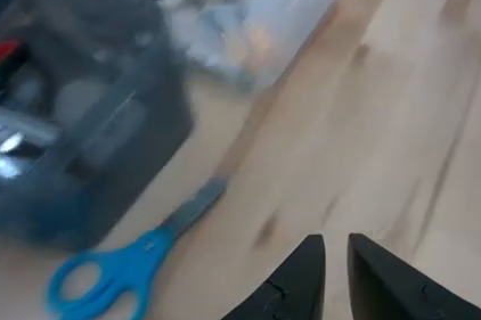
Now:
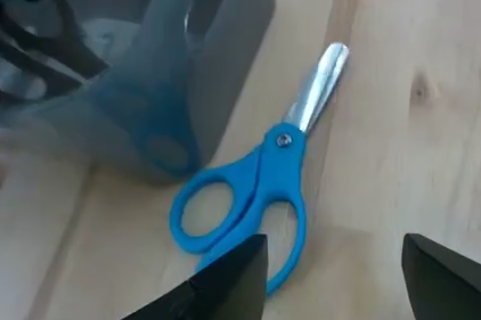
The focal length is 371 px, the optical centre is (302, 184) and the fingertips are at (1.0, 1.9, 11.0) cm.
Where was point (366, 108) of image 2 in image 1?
[221, 235]
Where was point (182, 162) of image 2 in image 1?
[67, 246]
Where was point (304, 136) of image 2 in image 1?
[164, 247]
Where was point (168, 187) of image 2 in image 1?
[59, 257]
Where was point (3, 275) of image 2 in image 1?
out of view
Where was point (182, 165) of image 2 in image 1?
[71, 247]
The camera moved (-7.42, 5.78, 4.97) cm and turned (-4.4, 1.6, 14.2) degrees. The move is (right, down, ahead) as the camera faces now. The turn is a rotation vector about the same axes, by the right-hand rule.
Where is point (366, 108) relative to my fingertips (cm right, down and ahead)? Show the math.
In image 1: (221, 235)
Lens distortion: small
With the camera's turn undone = (221, 235) rotated by (4.4, -1.6, -14.2) degrees = (222, 226)
Shift in x = 222 - 366 = -144 px
Pixels from centre = 222 - 302 = -80 px
Depth = (focal length * move right - pixels from centre * move ahead) / shift = (371 * (-7.42) - (-80) * 4.97) / (-144) = (-2752.82 - (-397.6)) / (-144) = -2355.22 / (-144) = 16.4 cm
Right of the camera = (x - centre x) * depth / focal length = (366 - 302) * 16.4 / 371 = 2.8 cm
Down from the camera = (y - centre y) * depth / focal length = (108 - 184) * 16.4 / 371 = -3.4 cm
From the fingertips = (right, down, depth) - fingertips = (2.8, -3.4, 16.4) - (1.0, 1.9, 11.0) = (1.8, -5.3, 5.4) cm
Is that point where the fingertips would close? no
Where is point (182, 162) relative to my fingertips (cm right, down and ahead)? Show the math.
In image 1: (67, 246)
Lens distortion: small
With the camera's turn undone = (67, 246) rotated by (4.4, -1.6, -14.2) degrees = (75, 275)
Shift in y = 275 - 162 = 113 px
Pixels from centre = 275 - 184 = 91 px
Depth = (focal length * move down - pixels from centre * move ahead) / shift = (371 * 5.78 - 91 * 4.97) / 113 = (2144.38 - 452.27) / 113 = 1692.11 / 113 = 15.0 cm
Right of the camera = (x - centre x) * depth / focal length = (182 - 302) * 15.0 / 371 = -4.9 cm
Down from the camera = (y - centre y) * depth / focal length = (162 - 184) * 15.0 / 371 = -0.9 cm
From the fingertips = (right, down, depth) - fingertips = (-4.9, -0.9, 15.0) - (1.0, 1.9, 11.0) = (-5.9, -2.8, 4.0) cm
Is that point where the fingertips would close? no
